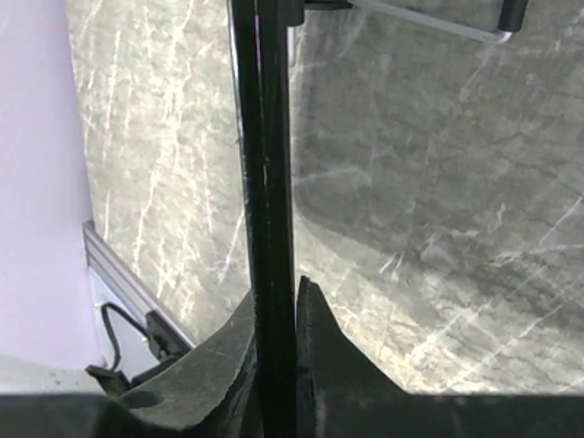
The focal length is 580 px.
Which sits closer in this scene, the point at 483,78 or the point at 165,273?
the point at 483,78

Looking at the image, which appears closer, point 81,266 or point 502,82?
point 502,82

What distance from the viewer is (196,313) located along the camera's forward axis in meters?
0.632

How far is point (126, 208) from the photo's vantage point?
691 mm

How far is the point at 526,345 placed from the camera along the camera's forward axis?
0.304m

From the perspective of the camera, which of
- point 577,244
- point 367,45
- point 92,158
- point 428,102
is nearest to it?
point 577,244

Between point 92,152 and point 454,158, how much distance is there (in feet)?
1.765

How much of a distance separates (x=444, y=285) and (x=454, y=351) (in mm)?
44

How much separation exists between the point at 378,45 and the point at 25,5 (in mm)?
495

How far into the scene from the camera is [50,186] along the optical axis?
77.0 centimetres

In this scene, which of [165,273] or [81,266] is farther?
[81,266]

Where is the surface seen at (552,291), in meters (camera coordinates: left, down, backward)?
(-0.130, 0.036, -0.282)

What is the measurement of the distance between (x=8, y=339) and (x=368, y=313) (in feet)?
2.160

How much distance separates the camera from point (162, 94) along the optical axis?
1.742 feet

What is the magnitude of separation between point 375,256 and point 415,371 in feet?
0.271

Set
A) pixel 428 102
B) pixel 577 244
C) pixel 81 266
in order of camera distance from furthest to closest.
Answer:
pixel 81 266 → pixel 428 102 → pixel 577 244

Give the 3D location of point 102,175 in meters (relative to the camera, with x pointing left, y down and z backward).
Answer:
(0.234, -0.053, -0.718)

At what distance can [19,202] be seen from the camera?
756mm

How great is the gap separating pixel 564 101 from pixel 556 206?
0.163 ft

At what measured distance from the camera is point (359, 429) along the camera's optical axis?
0.106 ft

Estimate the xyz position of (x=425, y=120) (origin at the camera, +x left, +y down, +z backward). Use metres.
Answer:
(-0.073, -0.054, -0.310)

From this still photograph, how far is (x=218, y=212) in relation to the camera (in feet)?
1.710

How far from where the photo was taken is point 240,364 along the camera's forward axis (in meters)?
0.091
